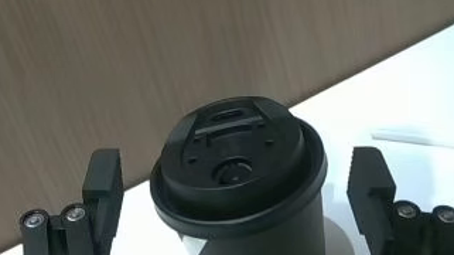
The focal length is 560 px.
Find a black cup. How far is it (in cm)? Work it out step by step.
Location: (241, 167)
Edges: (150, 188), (320, 191)
Size in the image = sqrt((320 - 150)^2 + (191 - 188)^2) = 170 px
True size ≈ 8.0 cm
Distance = focal length * true size / size in the image = 560 * 8.0 / 170 = 26.4 cm
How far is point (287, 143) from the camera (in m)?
0.26
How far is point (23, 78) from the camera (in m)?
0.39
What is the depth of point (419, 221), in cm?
15.3
